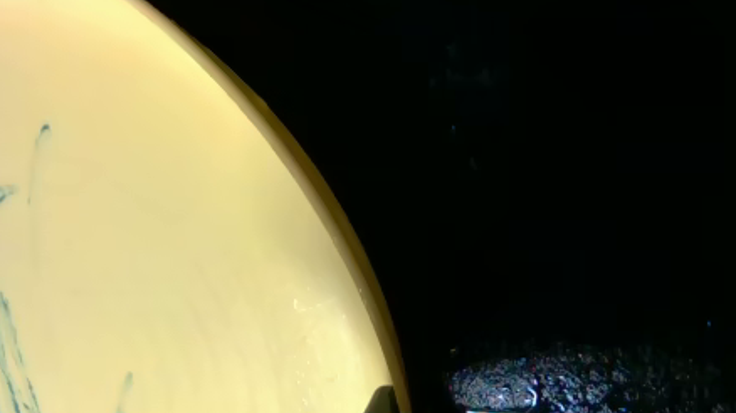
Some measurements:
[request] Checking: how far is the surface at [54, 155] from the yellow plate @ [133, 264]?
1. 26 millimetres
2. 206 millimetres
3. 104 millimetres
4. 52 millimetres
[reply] 1.
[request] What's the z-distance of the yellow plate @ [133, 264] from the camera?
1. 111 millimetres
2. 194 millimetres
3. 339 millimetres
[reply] 1.
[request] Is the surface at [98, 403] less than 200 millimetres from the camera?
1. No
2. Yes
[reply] 2.
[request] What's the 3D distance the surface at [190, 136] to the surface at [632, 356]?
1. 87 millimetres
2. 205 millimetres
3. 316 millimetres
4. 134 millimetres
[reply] 1.
